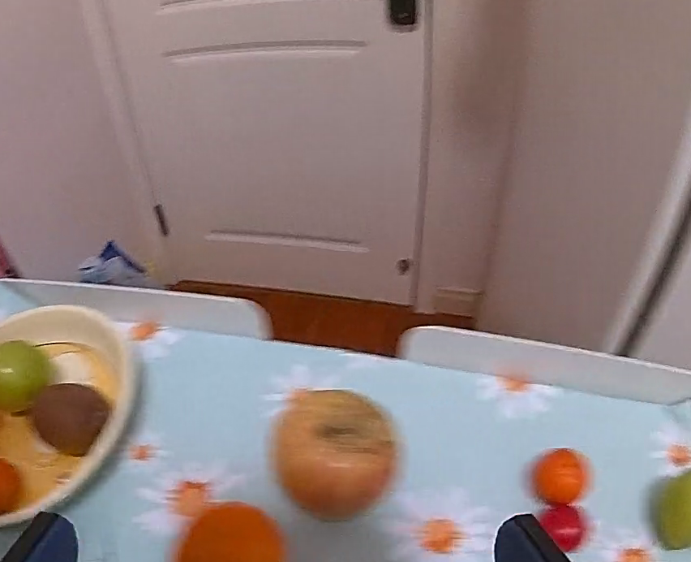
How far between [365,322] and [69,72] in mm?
1050

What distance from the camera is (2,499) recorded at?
235 mm

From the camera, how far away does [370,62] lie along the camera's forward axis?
103.9cm

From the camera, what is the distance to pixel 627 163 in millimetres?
382

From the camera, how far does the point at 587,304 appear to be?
46.7 cm

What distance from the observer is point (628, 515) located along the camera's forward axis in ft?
0.853

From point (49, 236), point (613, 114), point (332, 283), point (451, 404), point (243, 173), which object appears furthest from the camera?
point (332, 283)

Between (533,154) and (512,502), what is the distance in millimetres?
698

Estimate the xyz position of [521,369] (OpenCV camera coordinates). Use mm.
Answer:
(125, 58, 334)

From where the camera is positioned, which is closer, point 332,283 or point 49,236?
point 49,236

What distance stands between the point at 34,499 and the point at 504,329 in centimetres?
90.7

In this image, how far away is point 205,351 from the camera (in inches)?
14.27

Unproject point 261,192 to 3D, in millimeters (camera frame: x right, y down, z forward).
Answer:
(-219, -241, 1319)

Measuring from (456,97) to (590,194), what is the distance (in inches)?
25.00

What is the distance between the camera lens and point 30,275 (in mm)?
967

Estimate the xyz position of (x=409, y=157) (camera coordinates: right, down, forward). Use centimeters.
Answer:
(15.6, -30.0, 117.3)

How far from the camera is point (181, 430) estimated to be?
0.312 metres

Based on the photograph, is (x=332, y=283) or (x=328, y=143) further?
(x=332, y=283)

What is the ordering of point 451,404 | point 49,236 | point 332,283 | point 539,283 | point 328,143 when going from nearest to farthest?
point 451,404
point 539,283
point 49,236
point 328,143
point 332,283

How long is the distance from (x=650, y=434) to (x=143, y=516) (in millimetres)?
356

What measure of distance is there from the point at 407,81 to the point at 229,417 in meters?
0.935

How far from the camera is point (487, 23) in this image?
36.36 inches

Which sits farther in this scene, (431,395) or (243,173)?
(243,173)
